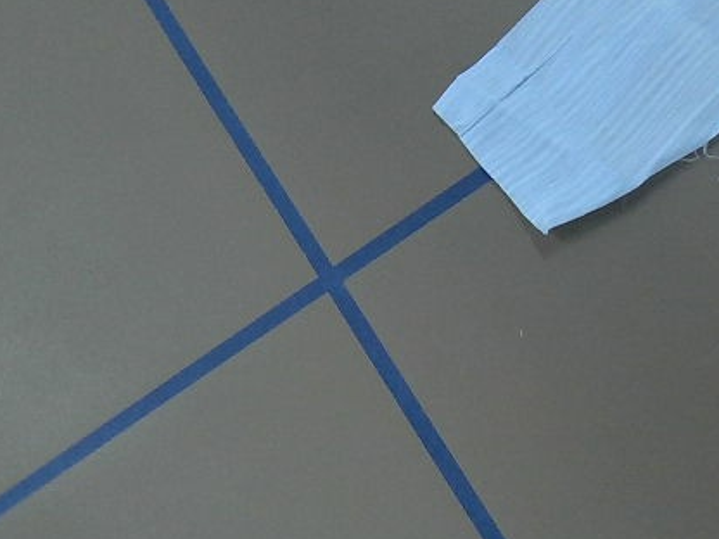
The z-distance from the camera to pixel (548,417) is 409 mm.
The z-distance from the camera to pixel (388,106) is 463 mm.
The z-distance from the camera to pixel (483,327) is 426 mm.
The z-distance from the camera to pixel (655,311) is 406 mm.
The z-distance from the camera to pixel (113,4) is 518 mm.
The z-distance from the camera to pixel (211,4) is 502 mm.
